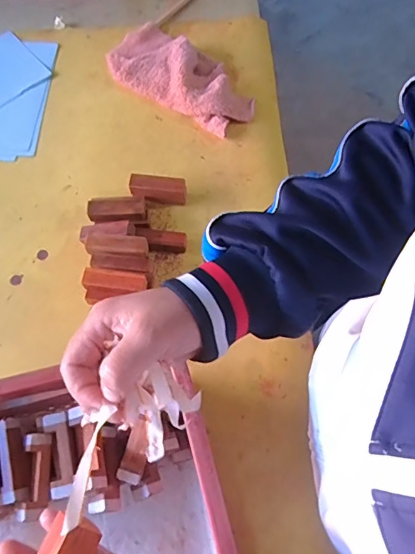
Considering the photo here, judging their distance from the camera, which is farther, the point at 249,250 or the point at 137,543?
the point at 137,543

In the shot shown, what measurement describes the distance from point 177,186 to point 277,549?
0.46 metres

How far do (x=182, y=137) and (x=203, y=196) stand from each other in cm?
11.1

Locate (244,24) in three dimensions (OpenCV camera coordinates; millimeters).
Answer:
(63, -434, 803)

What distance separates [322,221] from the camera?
1.012 feet

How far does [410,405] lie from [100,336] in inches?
6.92

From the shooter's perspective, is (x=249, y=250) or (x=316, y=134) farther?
(x=316, y=134)

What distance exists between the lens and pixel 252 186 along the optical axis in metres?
0.68

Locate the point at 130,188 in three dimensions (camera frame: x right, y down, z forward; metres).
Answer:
(-0.108, -0.123, 0.645)

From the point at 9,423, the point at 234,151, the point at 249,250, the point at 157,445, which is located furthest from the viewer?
the point at 234,151

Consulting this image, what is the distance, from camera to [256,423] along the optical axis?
559 mm

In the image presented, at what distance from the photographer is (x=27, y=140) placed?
711 mm

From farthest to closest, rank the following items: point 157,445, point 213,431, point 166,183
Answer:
point 166,183 > point 213,431 > point 157,445

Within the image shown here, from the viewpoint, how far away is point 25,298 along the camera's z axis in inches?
24.53

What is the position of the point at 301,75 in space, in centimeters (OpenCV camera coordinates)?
(31.9, -68.8, 159.3)

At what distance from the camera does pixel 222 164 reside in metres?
0.70

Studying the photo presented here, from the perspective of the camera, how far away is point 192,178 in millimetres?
690

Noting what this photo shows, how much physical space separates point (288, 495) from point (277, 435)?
0.07 metres

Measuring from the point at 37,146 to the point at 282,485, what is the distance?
23.38 inches

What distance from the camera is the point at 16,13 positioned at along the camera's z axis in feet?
2.69

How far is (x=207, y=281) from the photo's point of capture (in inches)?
11.41

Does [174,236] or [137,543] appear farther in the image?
[174,236]

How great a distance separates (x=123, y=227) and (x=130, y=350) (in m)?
0.39
